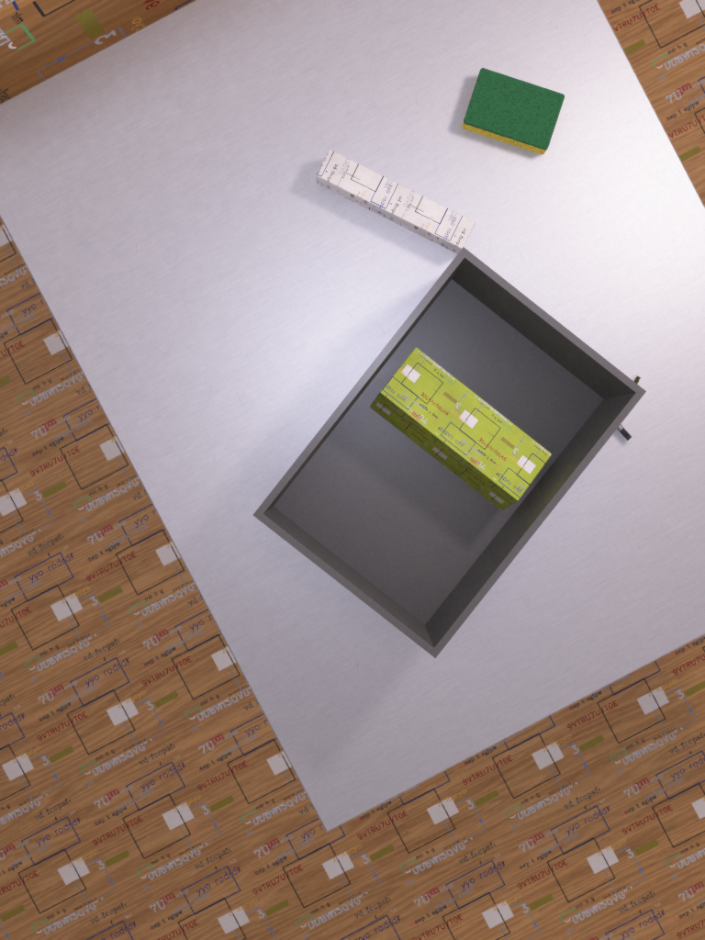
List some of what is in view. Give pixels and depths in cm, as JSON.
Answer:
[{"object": "sponge", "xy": [513, 111], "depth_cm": 142.5}]

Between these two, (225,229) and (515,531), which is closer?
(515,531)

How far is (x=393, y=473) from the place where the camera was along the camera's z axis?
4.790 ft

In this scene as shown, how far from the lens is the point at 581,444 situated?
136.8 centimetres

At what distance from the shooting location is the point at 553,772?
2.15 meters

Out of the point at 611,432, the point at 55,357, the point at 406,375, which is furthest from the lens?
the point at 55,357

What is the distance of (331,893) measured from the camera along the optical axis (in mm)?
2154

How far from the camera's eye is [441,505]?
146.1cm

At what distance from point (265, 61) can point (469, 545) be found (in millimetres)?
661

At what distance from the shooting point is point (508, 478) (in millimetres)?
1377

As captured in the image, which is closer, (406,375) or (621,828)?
(406,375)

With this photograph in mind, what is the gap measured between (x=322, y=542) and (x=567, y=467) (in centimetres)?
32.5

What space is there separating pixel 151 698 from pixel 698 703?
39.86 inches

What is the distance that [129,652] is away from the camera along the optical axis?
2145 millimetres

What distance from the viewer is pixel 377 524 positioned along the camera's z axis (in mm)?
1461

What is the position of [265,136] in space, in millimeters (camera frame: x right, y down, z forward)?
(-109, -419, 1455)

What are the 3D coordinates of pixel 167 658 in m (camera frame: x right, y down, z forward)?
(-0.343, 0.349, 2.145)

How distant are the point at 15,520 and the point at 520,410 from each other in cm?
109.0
